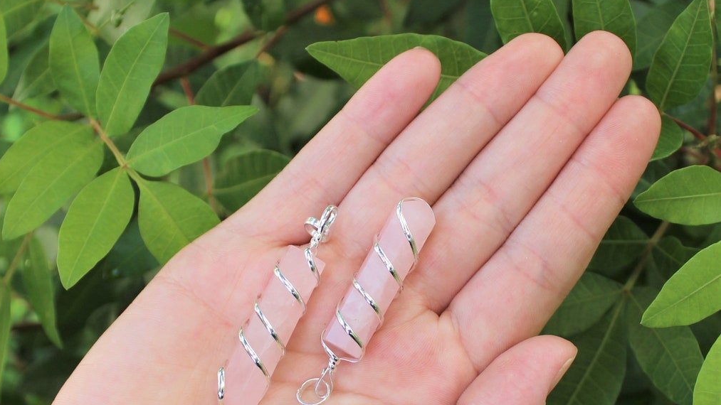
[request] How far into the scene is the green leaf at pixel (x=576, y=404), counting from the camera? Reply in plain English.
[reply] The depth of the green leaf at pixel (x=576, y=404) is 23.8 cm.
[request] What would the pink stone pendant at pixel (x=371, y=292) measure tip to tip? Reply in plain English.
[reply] The estimated length of the pink stone pendant at pixel (x=371, y=292) is 5.4 cm.
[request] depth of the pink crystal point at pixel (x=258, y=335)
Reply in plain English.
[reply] Looking through the camera, the pink crystal point at pixel (x=258, y=335) is about 24.6 cm away.
